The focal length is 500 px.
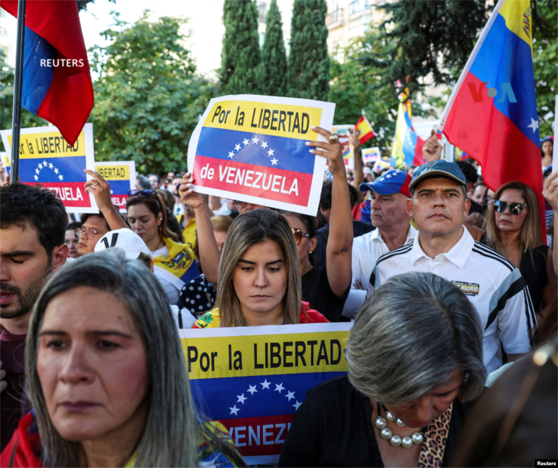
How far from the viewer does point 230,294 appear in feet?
9.20

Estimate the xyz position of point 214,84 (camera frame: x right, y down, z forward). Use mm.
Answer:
(-3638, -8498, 28594)

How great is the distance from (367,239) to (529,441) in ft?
12.4

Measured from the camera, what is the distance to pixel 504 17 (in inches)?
167

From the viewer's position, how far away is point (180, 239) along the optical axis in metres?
5.83

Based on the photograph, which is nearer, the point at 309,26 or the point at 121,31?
the point at 121,31

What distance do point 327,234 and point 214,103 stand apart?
1.62 m

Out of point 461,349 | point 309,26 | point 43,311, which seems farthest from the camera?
point 309,26

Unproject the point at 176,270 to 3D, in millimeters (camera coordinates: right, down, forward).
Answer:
(-950, 340, 4656)

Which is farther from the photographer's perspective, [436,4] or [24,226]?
[436,4]

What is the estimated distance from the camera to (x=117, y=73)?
2122cm

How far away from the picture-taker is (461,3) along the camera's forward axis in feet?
24.1

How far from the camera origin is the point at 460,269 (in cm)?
289

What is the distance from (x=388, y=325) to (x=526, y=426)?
37.9 inches

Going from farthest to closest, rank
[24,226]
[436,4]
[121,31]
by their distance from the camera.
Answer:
[121,31], [436,4], [24,226]

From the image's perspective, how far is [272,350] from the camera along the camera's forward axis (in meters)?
2.43

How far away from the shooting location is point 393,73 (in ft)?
28.6

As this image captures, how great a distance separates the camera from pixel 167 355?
1.38 metres

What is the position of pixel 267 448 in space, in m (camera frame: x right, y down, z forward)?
(-0.05, 0.99, 2.32)

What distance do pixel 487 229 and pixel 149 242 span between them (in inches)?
122

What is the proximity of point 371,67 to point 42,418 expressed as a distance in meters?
10.4

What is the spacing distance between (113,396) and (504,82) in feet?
13.2

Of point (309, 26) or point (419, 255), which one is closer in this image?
point (419, 255)
